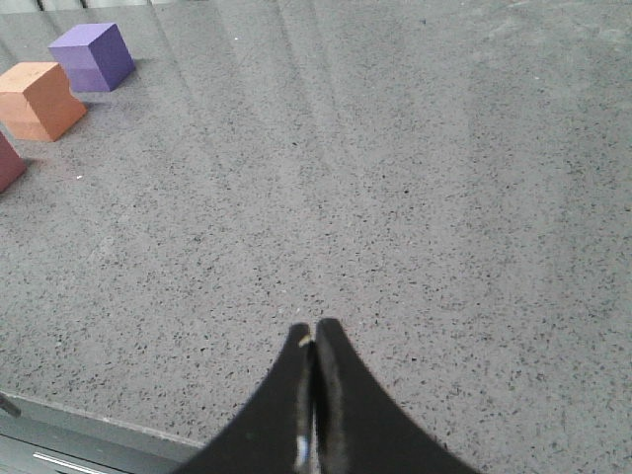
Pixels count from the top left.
Pixel (384, 457): less than 3 centimetres from camera?
A. No
B. Yes
Answer: A
From where this photo was taken, how far away is pixel (533, 249)?
A. 32.2 centimetres
B. 135.9 centimetres
C. 66.2 centimetres
Answer: A
Report the point-to-point distance between pixel (388, 171) and pixel (112, 191).
A. 2.5 centimetres
B. 11.8 centimetres
C. 5.5 centimetres
D. 25.3 centimetres
Answer: D
Depth ordering question: pixel (244, 267) in front of pixel (112, 191) relative to the camera?
A. No
B. Yes
Answer: B
Let me check the distance from pixel (276, 440) to pixel (259, 126).
A. 44.1 centimetres
B. 20.4 centimetres
C. 95.6 centimetres
Answer: A
